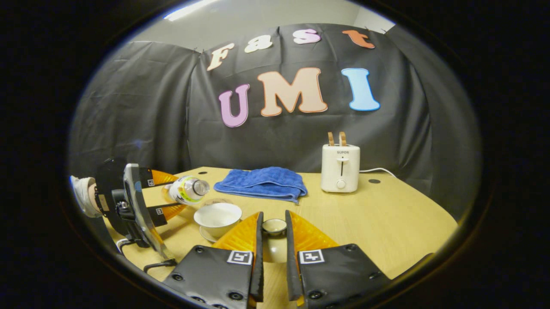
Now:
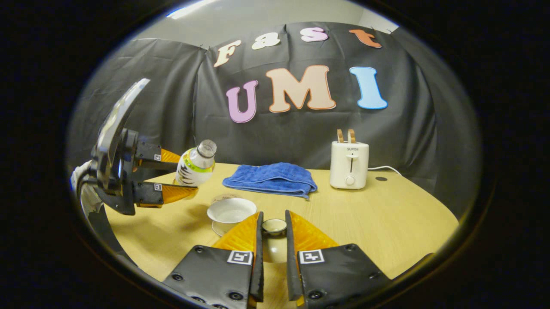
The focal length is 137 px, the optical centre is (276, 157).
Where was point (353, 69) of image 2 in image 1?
[345, 71]
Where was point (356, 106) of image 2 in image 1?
[348, 108]
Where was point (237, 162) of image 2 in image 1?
[229, 166]
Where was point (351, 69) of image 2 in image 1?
[343, 71]
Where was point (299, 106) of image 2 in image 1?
[290, 110]
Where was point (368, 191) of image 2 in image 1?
[361, 194]
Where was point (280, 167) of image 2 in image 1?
[271, 171]
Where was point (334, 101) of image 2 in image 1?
[325, 103]
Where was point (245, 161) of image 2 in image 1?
[236, 165]
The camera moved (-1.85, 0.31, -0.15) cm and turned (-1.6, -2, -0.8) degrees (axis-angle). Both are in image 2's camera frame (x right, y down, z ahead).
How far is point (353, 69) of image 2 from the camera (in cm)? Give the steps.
Same point in image 1: (345, 71)
Lens distortion: too large to triangulate
Estimated depth ≈ 50.8 cm
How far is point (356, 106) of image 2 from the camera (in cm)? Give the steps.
Same point in image 1: (348, 108)
Lens distortion: too large to triangulate
Estimated depth ≈ 56.4 cm
